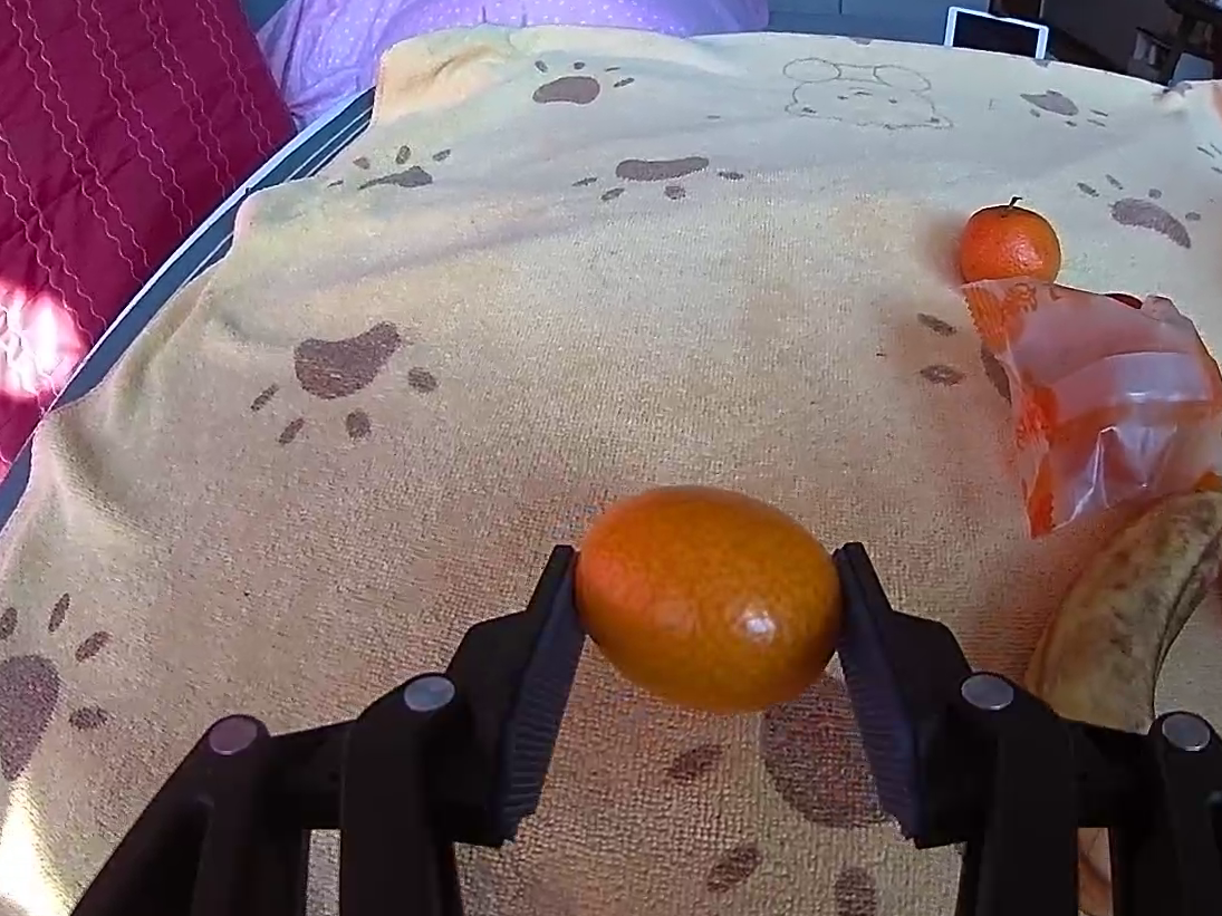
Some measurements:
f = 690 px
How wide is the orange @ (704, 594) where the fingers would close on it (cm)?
About 4.3 cm

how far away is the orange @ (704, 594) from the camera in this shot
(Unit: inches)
About 3.9 in

